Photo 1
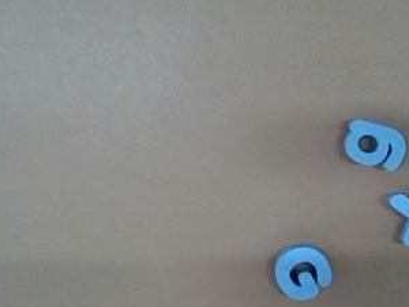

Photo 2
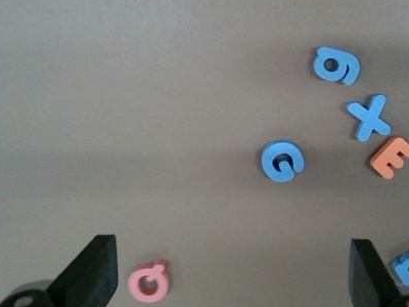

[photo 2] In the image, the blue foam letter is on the right.
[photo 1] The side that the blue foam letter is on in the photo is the right.
